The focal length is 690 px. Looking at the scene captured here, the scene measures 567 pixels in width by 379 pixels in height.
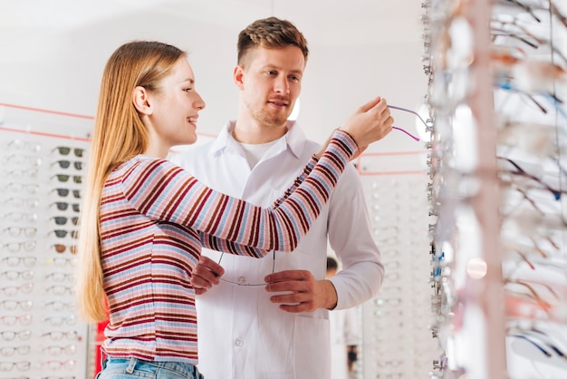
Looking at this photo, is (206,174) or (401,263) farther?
(401,263)

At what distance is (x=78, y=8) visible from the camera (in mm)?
3836

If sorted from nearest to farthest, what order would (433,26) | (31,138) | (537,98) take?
(537,98) < (433,26) < (31,138)

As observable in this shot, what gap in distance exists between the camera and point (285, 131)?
7.06 feet

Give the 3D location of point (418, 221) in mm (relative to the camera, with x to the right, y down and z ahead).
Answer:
(863, 206, 4398)

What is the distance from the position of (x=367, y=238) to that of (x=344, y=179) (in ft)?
0.59

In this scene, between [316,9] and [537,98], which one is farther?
[316,9]

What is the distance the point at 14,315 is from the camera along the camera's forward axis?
3.24m

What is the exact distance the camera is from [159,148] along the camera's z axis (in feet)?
5.17

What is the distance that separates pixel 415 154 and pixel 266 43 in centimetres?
251

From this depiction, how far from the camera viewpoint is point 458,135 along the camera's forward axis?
552 mm

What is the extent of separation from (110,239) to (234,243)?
26 centimetres

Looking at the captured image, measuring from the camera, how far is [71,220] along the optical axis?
347 centimetres

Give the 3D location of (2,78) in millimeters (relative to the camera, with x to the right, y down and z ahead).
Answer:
(-1429, -564, 3482)

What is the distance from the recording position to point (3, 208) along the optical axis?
10.7 ft

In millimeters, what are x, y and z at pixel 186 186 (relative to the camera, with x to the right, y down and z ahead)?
(-195, -6, 1372)

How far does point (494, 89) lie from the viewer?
591 mm

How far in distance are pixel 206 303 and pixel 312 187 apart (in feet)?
1.83

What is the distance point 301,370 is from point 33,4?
9.04 ft

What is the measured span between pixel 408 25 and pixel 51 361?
3.15m

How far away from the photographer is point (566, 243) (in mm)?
605

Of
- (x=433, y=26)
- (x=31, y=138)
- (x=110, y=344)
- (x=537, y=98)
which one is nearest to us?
(x=537, y=98)

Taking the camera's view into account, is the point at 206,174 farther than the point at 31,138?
No
